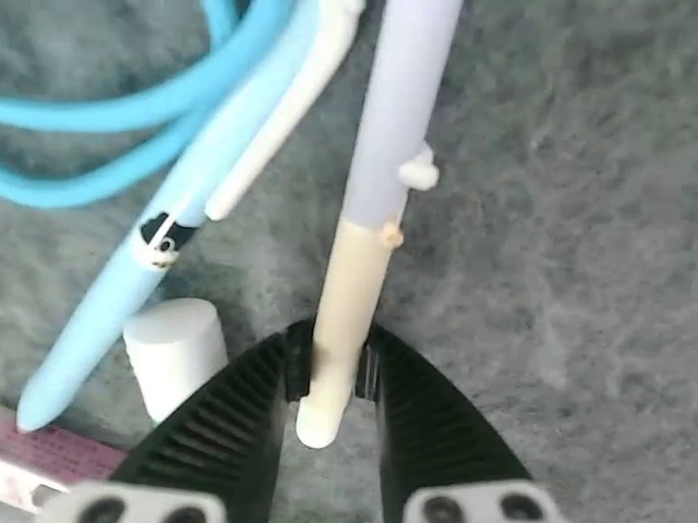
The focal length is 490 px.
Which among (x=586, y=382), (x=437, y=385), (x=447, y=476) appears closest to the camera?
(x=447, y=476)

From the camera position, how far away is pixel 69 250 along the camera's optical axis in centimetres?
12.7

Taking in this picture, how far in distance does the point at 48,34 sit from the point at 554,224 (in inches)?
4.74

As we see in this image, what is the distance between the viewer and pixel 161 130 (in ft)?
0.345

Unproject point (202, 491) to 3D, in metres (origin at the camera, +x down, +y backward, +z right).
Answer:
(0.036, -0.078, -0.025)

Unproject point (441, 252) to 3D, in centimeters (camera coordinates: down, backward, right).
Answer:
(-0.2, -11.8, 2.0)

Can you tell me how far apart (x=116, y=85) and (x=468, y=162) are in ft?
0.264

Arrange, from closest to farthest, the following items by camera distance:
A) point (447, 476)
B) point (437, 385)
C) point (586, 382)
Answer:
point (447, 476) < point (437, 385) < point (586, 382)

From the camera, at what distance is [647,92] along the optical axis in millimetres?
101

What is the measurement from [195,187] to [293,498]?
0.334 ft

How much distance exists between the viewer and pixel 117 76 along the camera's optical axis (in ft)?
0.362

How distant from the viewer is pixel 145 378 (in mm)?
113

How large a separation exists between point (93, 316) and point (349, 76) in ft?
0.263

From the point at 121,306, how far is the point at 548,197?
0.330 feet

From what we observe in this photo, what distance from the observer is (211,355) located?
11.6 cm

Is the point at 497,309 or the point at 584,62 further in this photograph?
the point at 497,309

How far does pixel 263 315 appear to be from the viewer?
126 mm

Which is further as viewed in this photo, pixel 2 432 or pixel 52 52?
pixel 2 432

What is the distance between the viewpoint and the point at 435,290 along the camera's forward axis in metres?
0.122

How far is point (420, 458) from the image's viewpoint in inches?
3.47

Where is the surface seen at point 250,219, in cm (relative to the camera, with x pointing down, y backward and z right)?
(-1.0, -11.7, -2.6)

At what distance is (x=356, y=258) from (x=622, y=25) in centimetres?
7.0

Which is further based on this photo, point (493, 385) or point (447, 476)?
point (493, 385)
